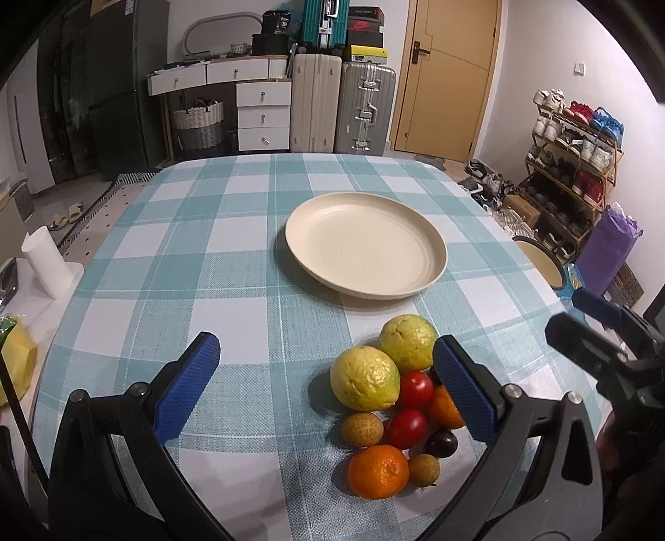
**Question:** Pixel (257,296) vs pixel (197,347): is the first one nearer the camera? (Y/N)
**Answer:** N

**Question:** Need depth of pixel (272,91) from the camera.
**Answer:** approx. 152.2 centimetres

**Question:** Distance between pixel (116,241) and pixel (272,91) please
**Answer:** approx. 168.3 centimetres

